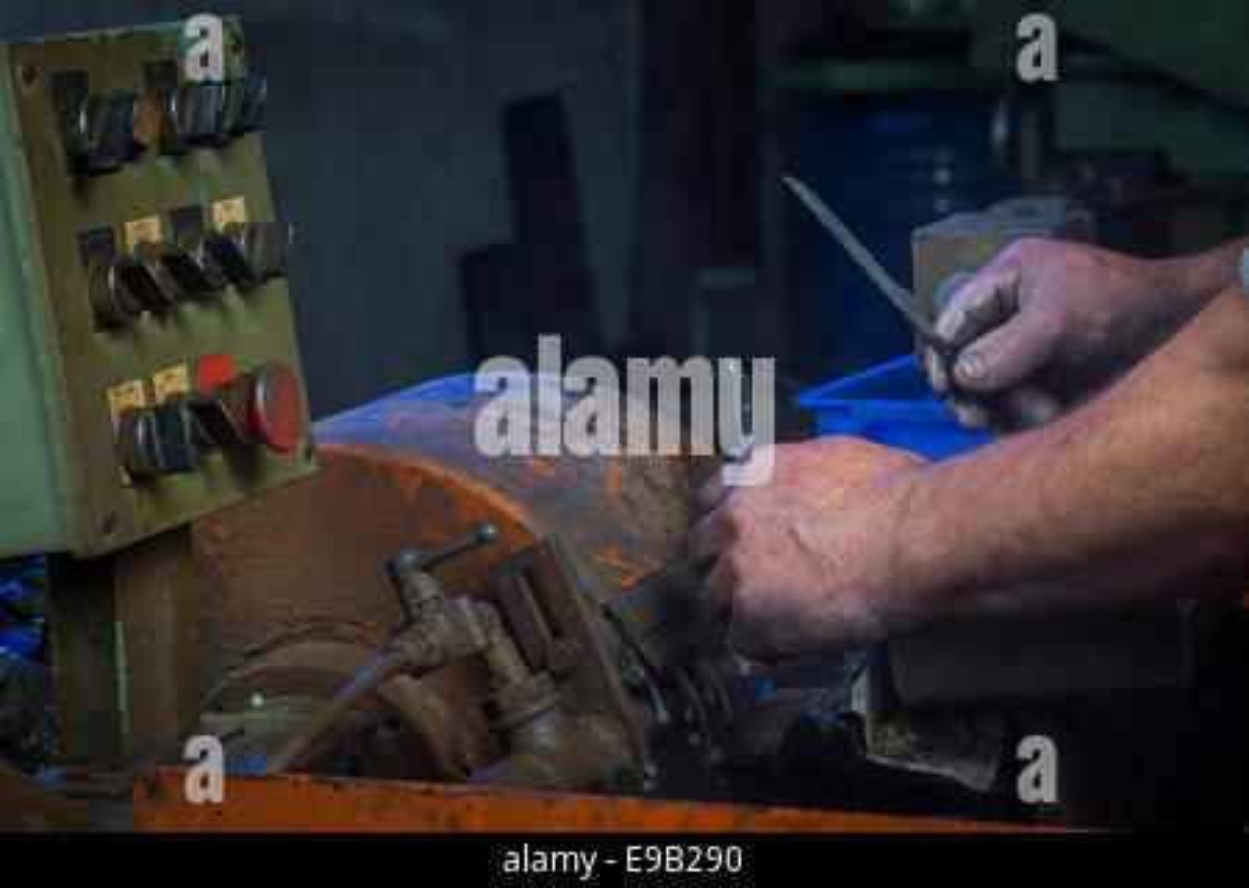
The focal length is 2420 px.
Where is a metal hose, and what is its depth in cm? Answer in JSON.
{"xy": [337, 711], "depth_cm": 137.4}
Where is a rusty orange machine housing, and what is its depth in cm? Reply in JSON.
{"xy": [534, 573], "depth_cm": 146.1}
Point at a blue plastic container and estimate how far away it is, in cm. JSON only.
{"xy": [889, 412], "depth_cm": 190.9}
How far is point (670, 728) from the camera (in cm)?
154.0
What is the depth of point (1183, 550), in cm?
134.4
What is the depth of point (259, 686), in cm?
152.5
